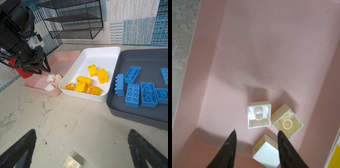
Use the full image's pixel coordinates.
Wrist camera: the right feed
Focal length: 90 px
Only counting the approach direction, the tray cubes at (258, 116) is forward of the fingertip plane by 1.5 in.
